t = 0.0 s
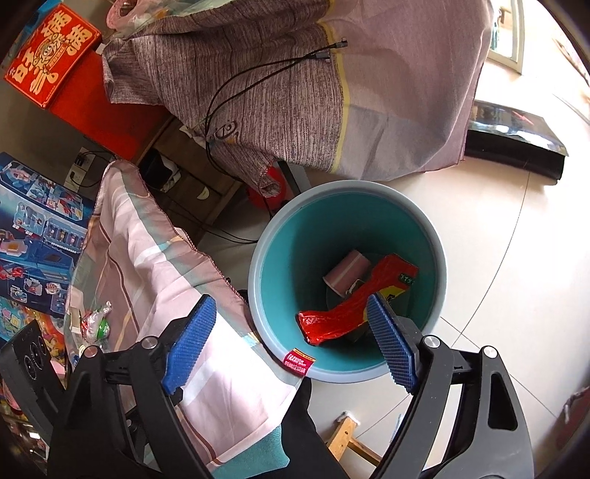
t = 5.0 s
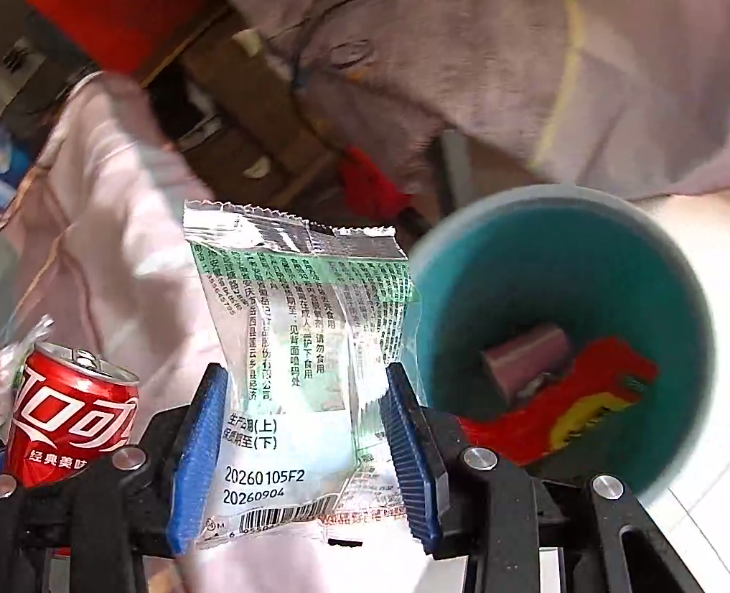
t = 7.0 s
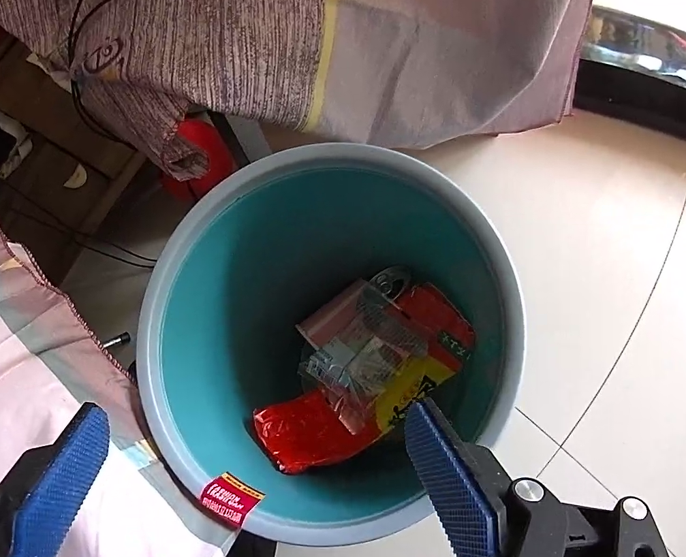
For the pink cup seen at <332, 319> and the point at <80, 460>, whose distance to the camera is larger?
the pink cup seen at <332, 319>
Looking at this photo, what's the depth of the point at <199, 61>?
about 0.265m
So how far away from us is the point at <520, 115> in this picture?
about 0.499m
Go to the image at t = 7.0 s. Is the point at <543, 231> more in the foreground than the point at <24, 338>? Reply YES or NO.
NO
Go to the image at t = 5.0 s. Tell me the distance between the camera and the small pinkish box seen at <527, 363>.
about 0.415m
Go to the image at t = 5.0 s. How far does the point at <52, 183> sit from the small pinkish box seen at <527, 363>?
about 0.615m
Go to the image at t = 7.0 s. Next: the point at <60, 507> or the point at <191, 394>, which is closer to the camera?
the point at <60, 507>
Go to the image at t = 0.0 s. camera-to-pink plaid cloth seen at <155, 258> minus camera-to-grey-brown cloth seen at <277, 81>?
about -0.048m
